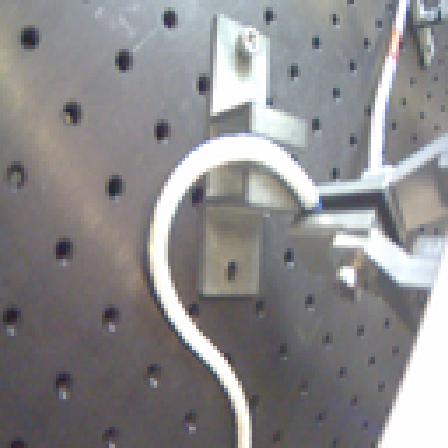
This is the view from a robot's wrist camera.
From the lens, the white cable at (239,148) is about 12.0 cm away.
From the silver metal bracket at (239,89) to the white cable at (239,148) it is 4.1 cm.
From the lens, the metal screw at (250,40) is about 15.3 cm away.
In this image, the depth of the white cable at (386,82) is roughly 21.7 cm.
